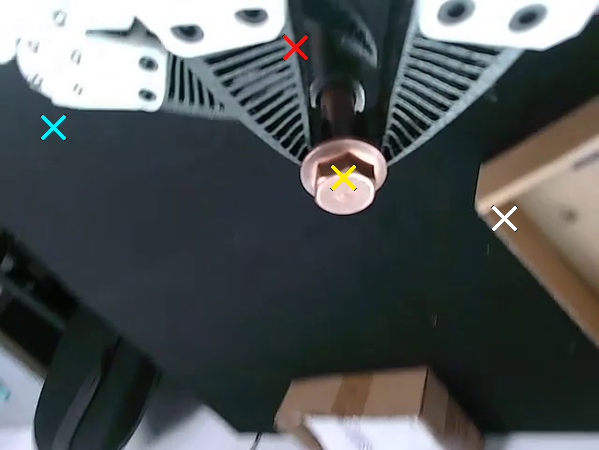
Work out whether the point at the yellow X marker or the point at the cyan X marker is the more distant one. point at the cyan X marker
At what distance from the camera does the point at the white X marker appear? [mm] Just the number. 241
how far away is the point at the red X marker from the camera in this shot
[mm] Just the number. 80
